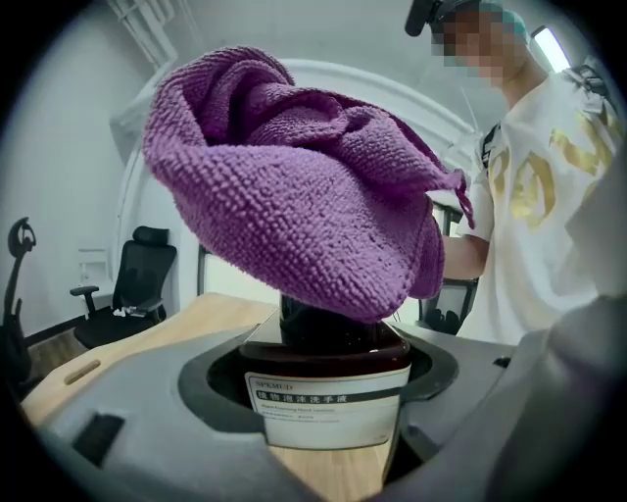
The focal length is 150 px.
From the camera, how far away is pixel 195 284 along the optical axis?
45.22 inches

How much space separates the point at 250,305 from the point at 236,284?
79.7 cm

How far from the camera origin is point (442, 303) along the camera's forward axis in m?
1.347

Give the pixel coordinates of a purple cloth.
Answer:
(295, 206)

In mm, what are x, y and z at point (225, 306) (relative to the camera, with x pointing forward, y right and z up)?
(585, -420, -247)

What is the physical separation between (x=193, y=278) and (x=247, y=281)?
0.515 meters

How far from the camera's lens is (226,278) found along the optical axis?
1.293 m

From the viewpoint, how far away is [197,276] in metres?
1.168

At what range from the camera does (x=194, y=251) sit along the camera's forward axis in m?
1.113

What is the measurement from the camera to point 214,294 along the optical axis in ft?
2.191

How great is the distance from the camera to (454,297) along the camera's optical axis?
141.3 cm

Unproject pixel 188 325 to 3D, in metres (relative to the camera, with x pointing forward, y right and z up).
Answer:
(0.382, -0.447, -0.252)

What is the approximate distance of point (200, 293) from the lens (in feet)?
3.983

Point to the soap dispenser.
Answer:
(329, 397)
